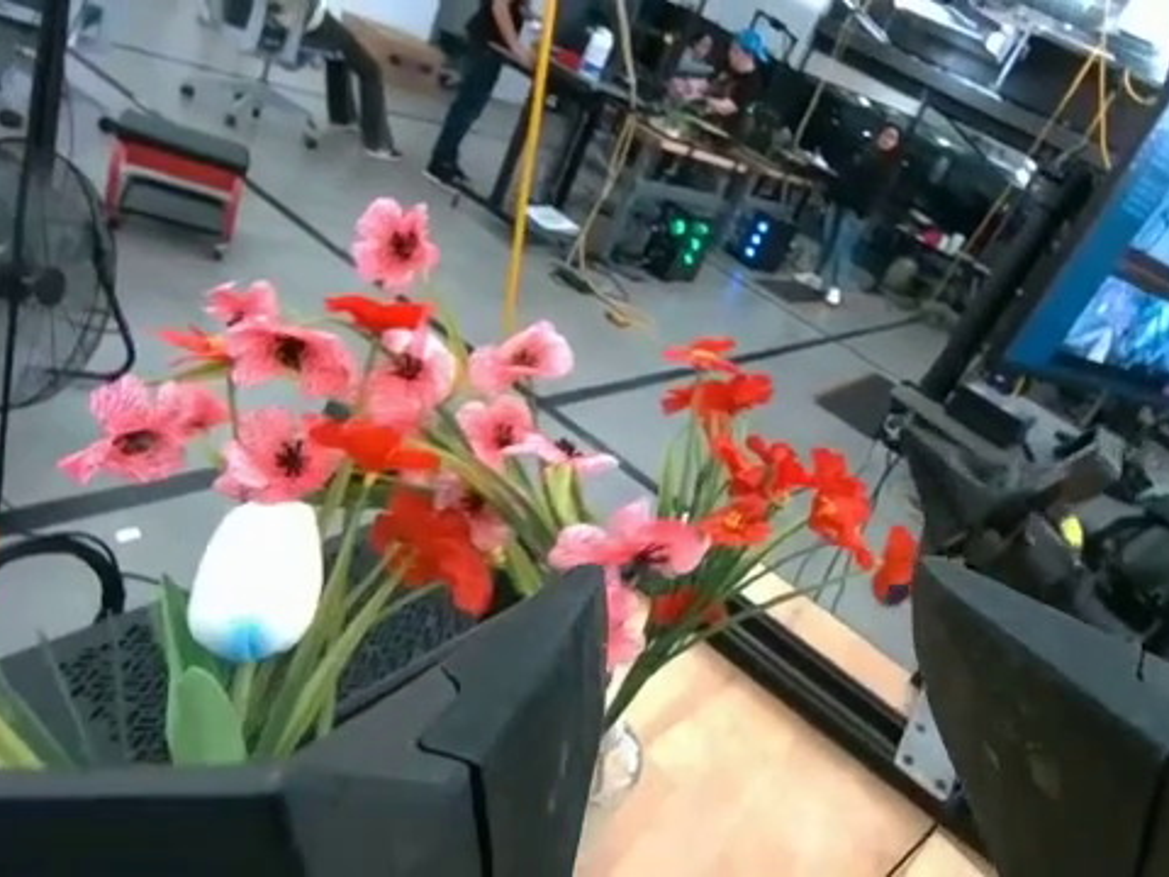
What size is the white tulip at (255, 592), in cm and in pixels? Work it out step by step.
True span ≈ 4.5 cm
Endpoints: (255, 505), (255, 658)
Span in the image = 658 - 505 = 153 px
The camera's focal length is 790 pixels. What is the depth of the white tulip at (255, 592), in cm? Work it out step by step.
Depth = focal length * true span / span in the image = 790 * 4.5 / 153 = 23.2 cm
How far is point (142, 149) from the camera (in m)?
2.469
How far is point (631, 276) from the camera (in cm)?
454.1
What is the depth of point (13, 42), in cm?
260.9
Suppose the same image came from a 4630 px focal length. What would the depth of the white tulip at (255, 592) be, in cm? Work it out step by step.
Depth = focal length * true span / span in the image = 4630 * 4.5 / 153 = 136.2 cm
